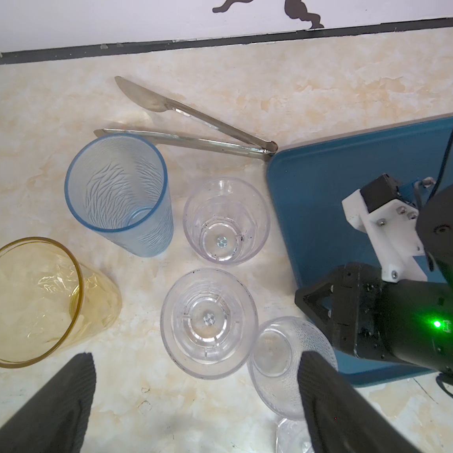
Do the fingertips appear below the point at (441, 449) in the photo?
no

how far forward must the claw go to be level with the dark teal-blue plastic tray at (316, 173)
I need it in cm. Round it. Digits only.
28

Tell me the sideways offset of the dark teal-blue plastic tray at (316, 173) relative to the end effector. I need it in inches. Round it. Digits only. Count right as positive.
7

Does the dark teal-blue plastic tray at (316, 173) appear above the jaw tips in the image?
yes

